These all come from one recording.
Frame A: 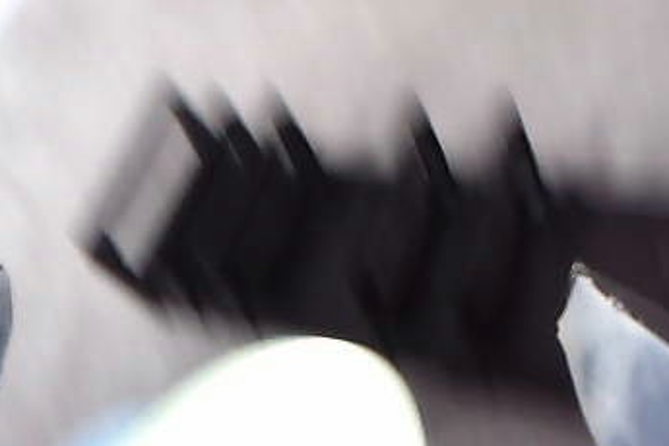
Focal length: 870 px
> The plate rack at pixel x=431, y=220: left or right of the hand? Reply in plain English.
Right, as far as I can tell.
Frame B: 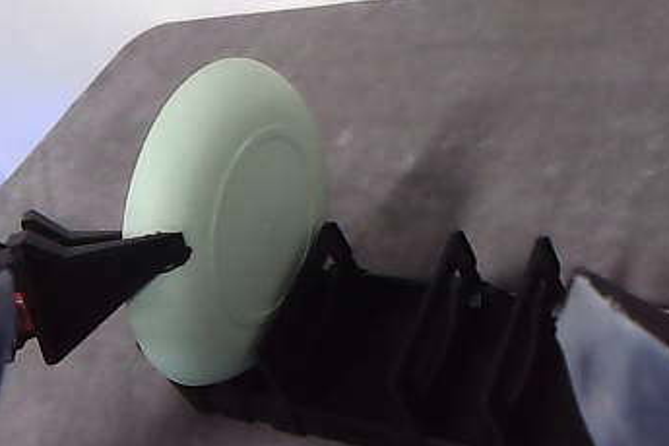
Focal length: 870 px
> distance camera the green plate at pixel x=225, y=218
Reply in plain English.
47.0 centimeters from the camera.
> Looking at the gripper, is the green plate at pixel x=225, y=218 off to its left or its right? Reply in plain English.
Confirmed: left.
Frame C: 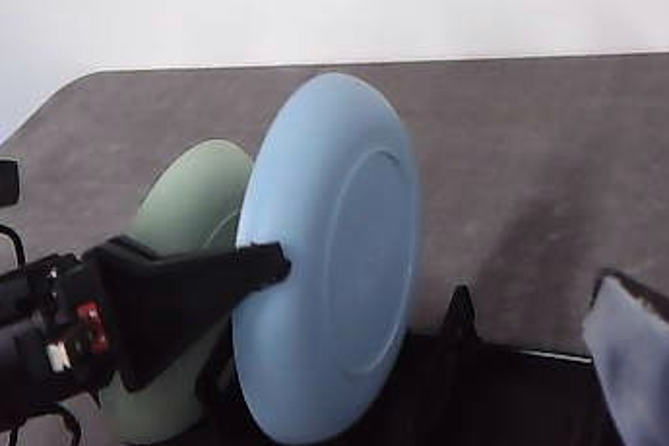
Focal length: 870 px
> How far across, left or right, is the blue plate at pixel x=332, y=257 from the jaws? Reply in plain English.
Roughly 2.1 centimeters right.
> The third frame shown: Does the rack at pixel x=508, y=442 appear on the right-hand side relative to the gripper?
yes
